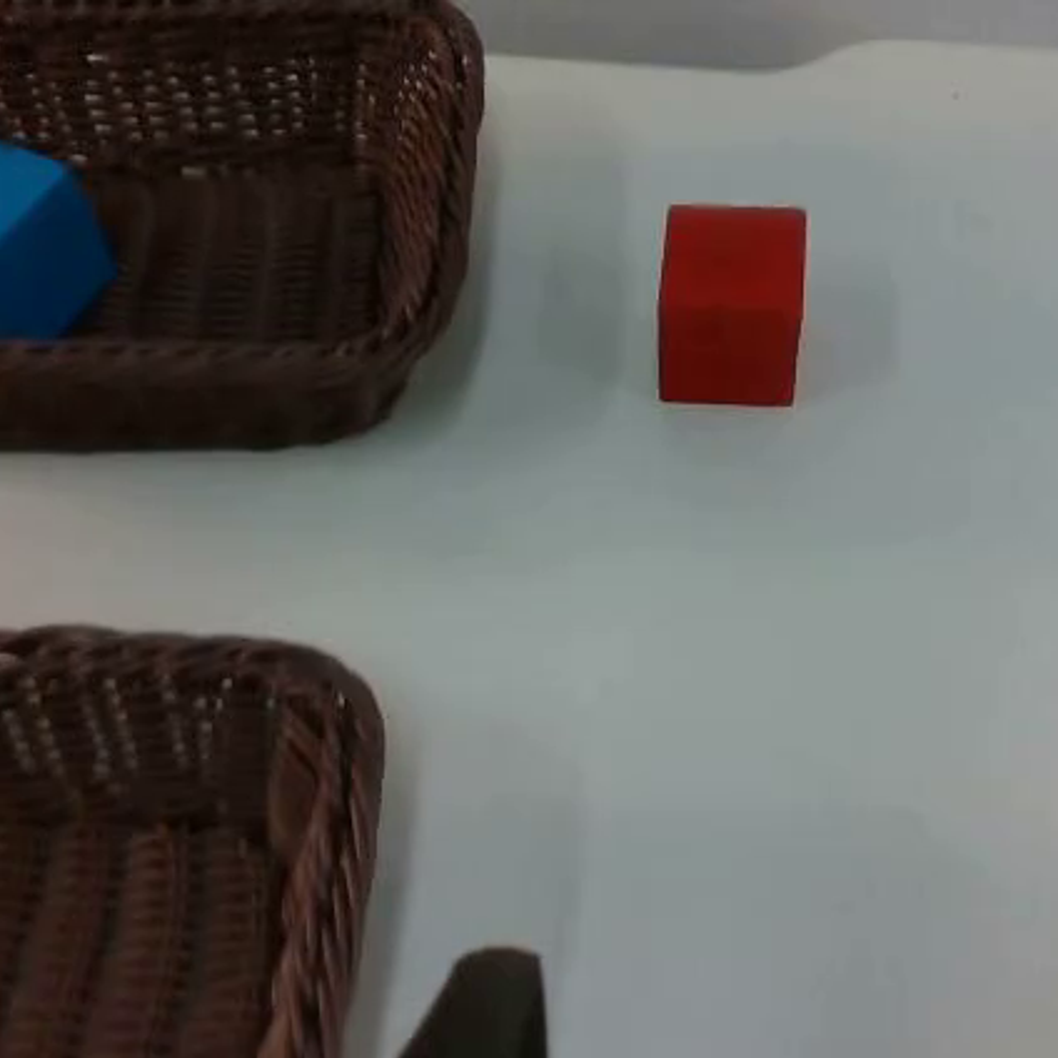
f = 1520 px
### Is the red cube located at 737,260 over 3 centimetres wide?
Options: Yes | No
Yes

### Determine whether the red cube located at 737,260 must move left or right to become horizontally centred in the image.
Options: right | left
left

